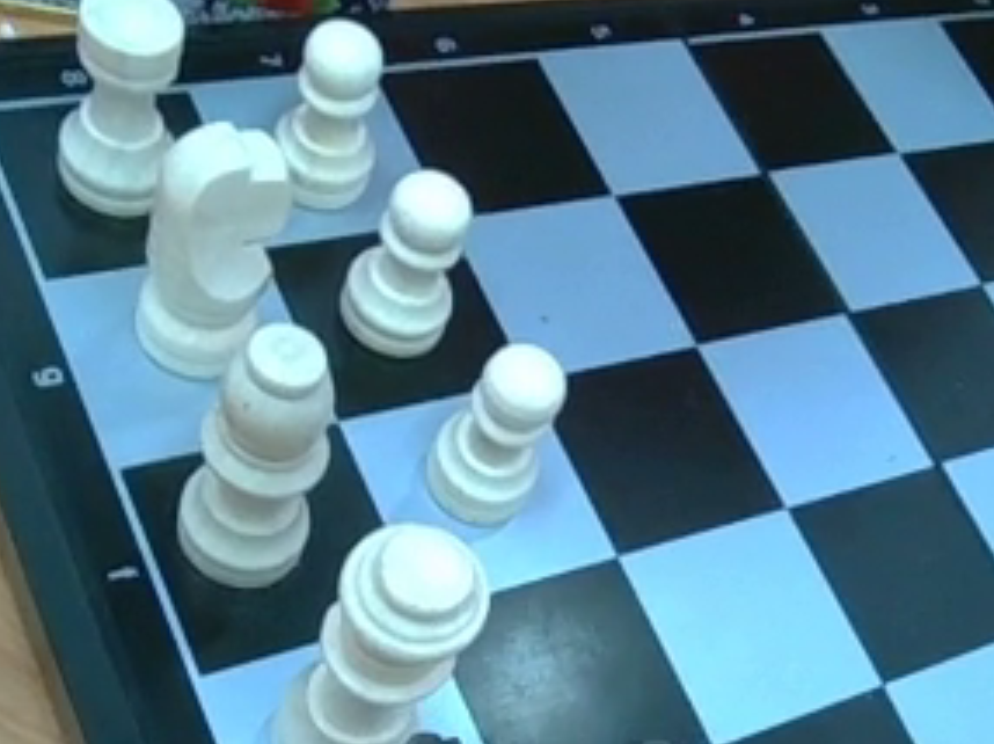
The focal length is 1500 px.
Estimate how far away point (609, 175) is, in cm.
25.5
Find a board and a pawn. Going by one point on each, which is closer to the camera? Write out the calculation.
Board: pixel (898, 561), depth ~ 23.8 cm
Pawn: pixel (397, 293), depth ~ 21.4 cm
Compare the depths: 21.4 < 23.8
Closer: pawn
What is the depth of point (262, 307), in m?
0.218
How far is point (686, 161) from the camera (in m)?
0.264
